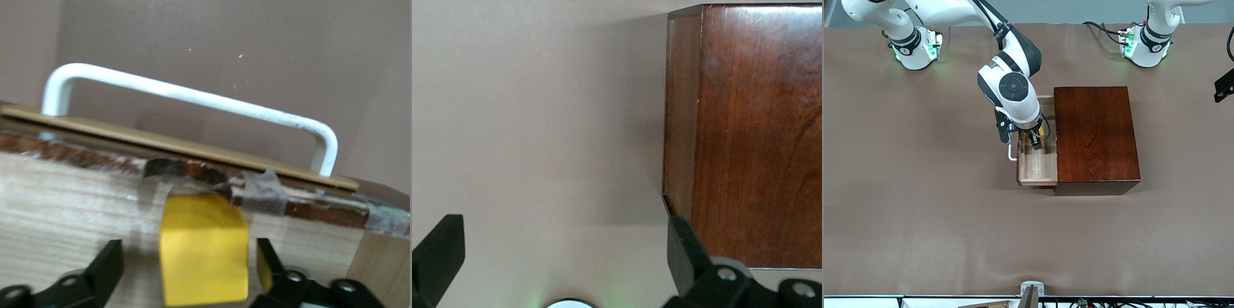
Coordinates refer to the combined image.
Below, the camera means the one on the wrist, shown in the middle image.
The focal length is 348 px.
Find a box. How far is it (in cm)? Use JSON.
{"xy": [781, 135], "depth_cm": 42.1}
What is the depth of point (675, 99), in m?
0.542
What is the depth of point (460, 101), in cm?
64.6
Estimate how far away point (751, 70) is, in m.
0.407
